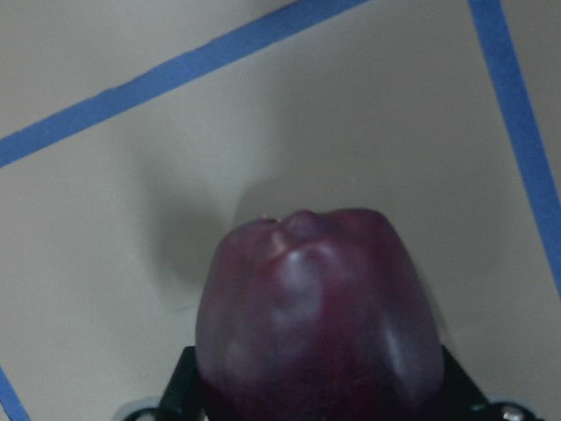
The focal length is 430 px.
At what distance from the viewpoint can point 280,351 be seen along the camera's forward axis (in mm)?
127

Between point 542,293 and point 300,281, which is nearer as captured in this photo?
point 300,281

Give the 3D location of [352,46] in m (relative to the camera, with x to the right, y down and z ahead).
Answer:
(0.025, -0.057, 0.149)

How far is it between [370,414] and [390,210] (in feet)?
0.234

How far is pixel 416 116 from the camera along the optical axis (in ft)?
0.501

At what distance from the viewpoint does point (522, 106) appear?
0.488 ft

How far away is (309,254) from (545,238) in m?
0.092

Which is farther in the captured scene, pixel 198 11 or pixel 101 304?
pixel 101 304

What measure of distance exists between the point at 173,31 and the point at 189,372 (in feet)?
0.382

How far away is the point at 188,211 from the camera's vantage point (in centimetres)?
16.7

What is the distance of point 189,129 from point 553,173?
0.133 metres

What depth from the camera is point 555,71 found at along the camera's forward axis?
0.479 ft

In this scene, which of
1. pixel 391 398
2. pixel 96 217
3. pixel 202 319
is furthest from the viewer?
pixel 96 217

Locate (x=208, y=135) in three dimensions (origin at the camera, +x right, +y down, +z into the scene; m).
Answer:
(-0.027, -0.028, 0.160)

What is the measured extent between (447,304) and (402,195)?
4.7 centimetres

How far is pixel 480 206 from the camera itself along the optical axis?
158mm

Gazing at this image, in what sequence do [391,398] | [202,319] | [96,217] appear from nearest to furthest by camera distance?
[391,398], [202,319], [96,217]

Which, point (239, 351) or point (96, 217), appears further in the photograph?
point (96, 217)

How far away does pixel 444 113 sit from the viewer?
0.498ft

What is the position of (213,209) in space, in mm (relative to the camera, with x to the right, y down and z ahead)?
(-26, -1, 166)

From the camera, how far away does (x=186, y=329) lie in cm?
17.8

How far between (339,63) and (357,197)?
4.9 centimetres

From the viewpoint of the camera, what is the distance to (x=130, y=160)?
164 mm
